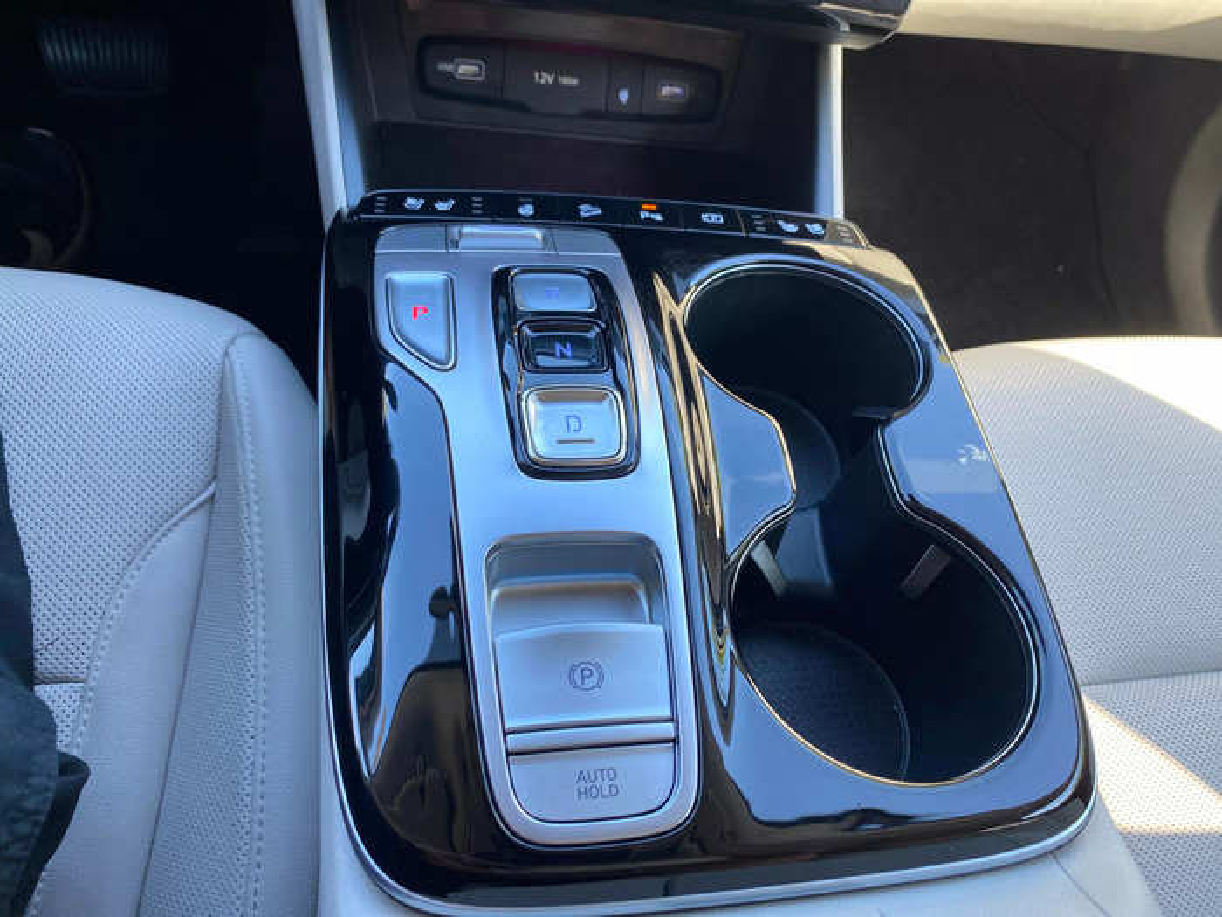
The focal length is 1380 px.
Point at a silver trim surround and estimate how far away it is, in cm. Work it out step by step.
Location: (550, 512)
Edges: (487, 255), (624, 837)
Apparent span = √((624 - 487)² + (837 - 255)²) = 598 px
Physical span ≈ 17.4 cm
Depth = focal length · physical span / apparent span = 1380 · 17.4 / 598 = 40.2 cm
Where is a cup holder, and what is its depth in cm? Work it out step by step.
Location: (847, 545)
Edges: (763, 266), (934, 779)
Apparent span = √((934 - 763)² + (779 - 266)²) = 541 px
Physical span ≈ 18.3 cm
Depth = focal length · physical span / apparent span = 1380 · 18.3 / 541 = 46.7 cm
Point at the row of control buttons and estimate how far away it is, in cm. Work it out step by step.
Location: (610, 215)
Edges: (362, 201), (861, 236)
Apparent span = √((861 - 362)² + (236 - 201)²) = 500 px
Physical span ≈ 17.7 cm
Depth = focal length · physical span / apparent span = 1380 · 17.7 / 500 = 48.9 cm
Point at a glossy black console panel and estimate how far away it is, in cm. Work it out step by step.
Location: (725, 591)
Edges: (327, 570), (1060, 648)
Apparent span = √((1060 - 327)² + (648 - 570)²) = 737 px
Physical span ≈ 21.2 cm
Depth = focal length · physical span / apparent span = 1380 · 21.2 / 737 = 39.7 cm
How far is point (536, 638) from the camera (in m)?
0.383
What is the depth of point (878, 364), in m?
0.491
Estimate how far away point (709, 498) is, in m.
0.417
